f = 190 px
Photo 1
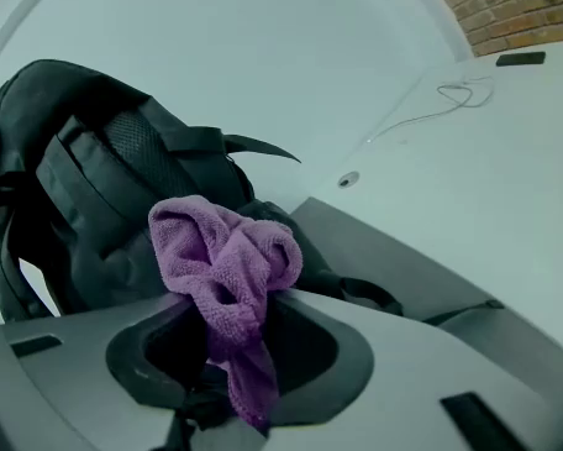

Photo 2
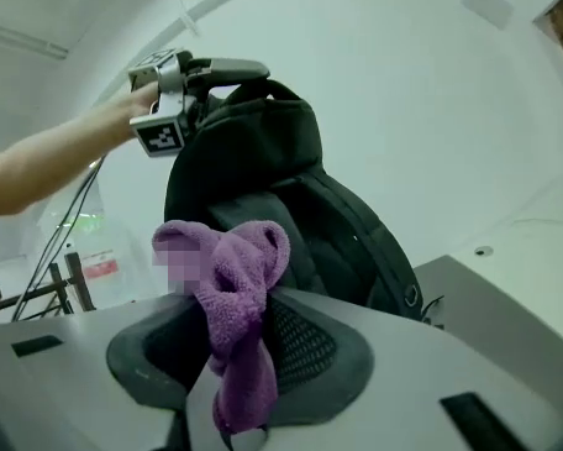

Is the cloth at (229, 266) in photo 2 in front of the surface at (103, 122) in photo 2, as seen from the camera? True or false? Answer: True.
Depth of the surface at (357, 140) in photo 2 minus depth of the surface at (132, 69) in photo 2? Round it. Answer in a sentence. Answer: The distance from the camera to the surface at (357, 140) in photo 2 exceeds that to the surface at (132, 69) in photo 2 by 43 centimeters.
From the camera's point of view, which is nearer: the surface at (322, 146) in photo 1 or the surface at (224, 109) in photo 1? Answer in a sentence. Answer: In the comparison between the surface at (322, 146) in photo 1 and the surface at (224, 109) in photo 1, the closer to the camera is the surface at (224, 109) in photo 1.
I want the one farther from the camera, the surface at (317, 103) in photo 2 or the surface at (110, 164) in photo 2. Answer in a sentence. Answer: Checking the surface at (317, 103) in photo 2 against the surface at (110, 164) in photo 2, the farther from the camera turns out to be the surface at (110, 164) in photo 2.
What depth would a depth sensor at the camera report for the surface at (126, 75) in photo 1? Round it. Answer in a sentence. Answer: Judging by eye, the surface at (126, 75) in photo 1 is 30 centimeters from the camera.
